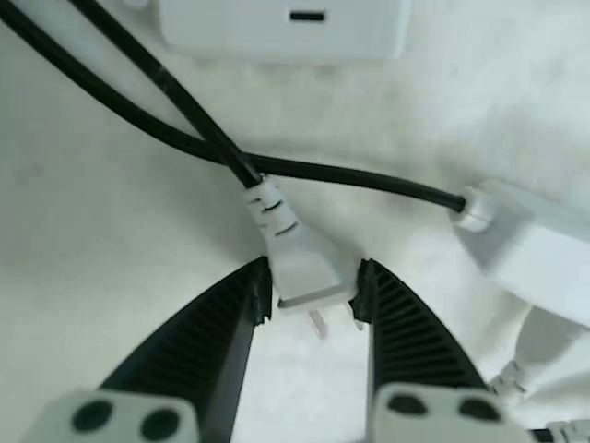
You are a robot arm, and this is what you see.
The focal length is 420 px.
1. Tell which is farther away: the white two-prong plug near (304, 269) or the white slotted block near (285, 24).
white two-prong plug
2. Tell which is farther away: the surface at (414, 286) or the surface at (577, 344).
surface at (414, 286)
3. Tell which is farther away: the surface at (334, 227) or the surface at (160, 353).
surface at (334, 227)
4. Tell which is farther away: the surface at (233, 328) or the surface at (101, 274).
surface at (101, 274)
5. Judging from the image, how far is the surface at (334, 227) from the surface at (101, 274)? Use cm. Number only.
6.7
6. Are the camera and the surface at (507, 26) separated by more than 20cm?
no
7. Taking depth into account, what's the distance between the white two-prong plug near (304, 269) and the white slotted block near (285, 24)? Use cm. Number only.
6.0
